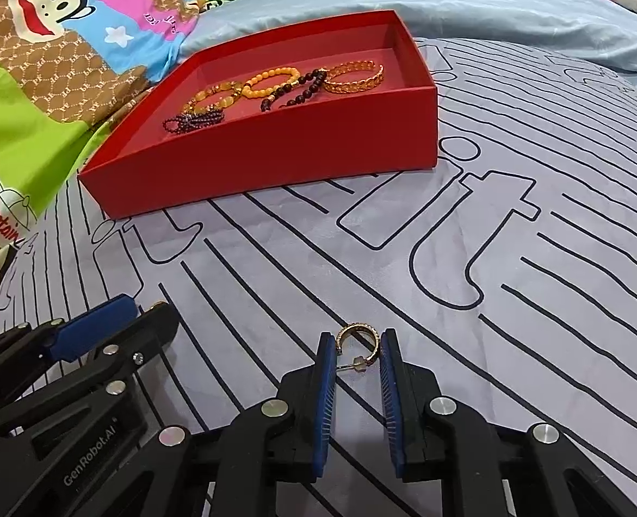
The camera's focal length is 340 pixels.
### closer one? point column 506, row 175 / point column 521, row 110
Point column 506, row 175.

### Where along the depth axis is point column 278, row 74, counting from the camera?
32.5 centimetres.

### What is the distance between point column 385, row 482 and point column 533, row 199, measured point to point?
15.1 centimetres.

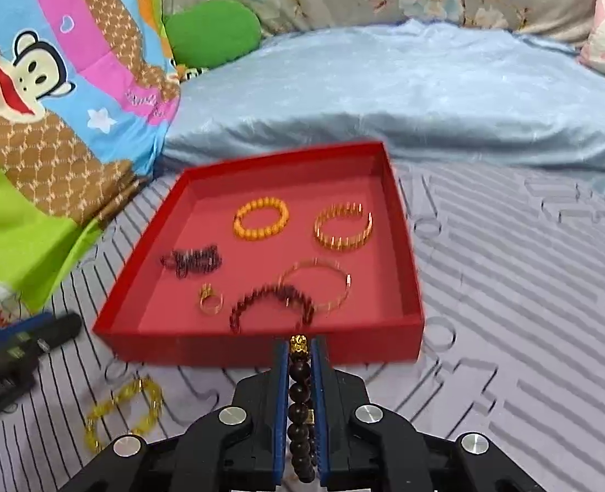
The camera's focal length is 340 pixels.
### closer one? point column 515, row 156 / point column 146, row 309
Point column 146, row 309.

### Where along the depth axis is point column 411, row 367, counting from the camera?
20.9 centimetres.

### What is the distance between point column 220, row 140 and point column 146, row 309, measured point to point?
33.3 centimetres.

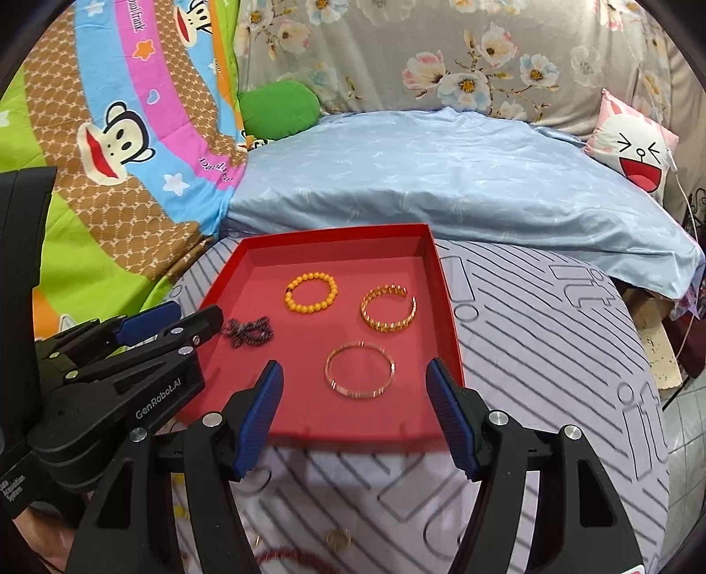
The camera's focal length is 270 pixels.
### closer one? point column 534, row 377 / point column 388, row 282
Point column 534, row 377.

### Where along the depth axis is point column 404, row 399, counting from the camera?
20.7 centimetres.

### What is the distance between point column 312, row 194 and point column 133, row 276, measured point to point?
34.0 centimetres.

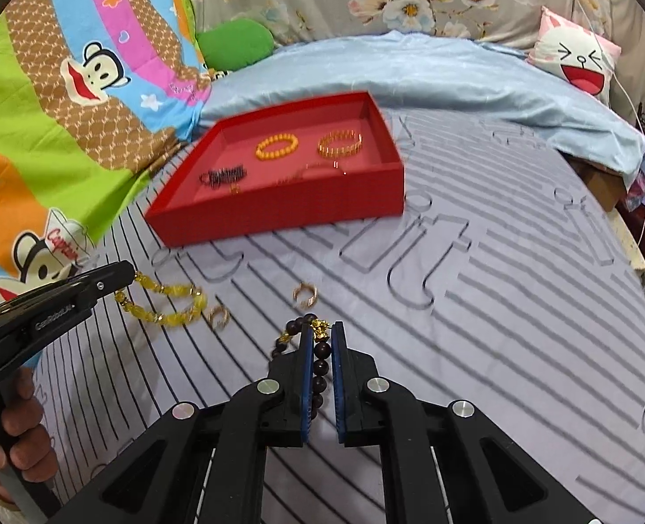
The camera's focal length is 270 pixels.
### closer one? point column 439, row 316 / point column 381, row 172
Point column 439, row 316.

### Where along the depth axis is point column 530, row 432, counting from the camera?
9.9 centimetres.

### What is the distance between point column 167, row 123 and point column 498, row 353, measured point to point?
67.1 centimetres.

